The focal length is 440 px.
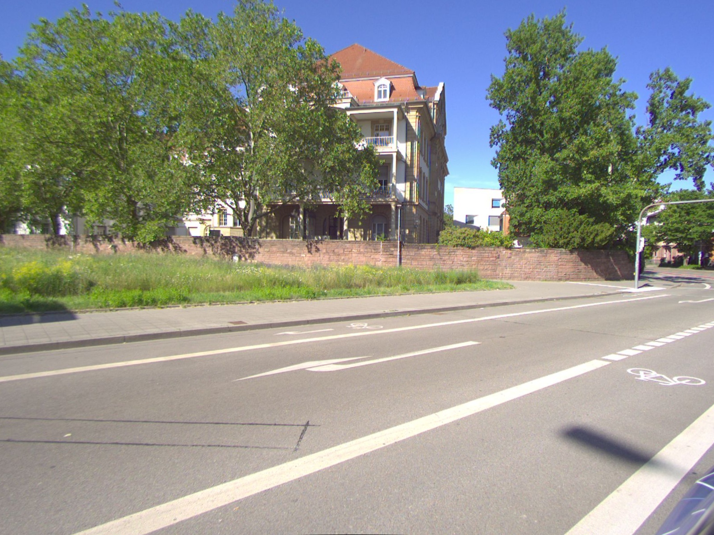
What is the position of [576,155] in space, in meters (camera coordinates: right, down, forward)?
(15.84, -7.76, 31.91)

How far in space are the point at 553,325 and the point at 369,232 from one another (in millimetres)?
33077

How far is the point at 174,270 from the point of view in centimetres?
1669

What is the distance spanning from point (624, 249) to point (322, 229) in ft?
87.4

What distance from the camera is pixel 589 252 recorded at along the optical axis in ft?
109

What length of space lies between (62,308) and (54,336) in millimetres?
2691

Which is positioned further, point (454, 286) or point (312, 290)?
point (454, 286)

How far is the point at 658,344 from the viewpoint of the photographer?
8408mm

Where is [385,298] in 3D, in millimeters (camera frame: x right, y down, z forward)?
(976, 1010, 15233)

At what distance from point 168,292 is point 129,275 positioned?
66.3 inches

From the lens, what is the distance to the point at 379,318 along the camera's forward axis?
11.6m

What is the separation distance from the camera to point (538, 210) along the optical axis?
110 feet

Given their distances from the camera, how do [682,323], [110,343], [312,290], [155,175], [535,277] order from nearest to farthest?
[110,343]
[682,323]
[312,290]
[155,175]
[535,277]

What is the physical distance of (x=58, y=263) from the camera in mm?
12059

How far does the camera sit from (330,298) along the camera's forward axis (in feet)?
47.5

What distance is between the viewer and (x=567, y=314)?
1301cm

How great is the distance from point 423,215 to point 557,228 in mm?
16066

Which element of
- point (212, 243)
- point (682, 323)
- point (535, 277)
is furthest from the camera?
point (212, 243)

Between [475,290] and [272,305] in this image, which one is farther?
[475,290]

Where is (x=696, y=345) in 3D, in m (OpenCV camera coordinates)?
(6.39, 1.41, 8.38)

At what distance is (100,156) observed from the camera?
3564 cm

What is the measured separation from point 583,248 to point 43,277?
107 feet

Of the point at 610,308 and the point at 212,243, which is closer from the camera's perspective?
the point at 610,308
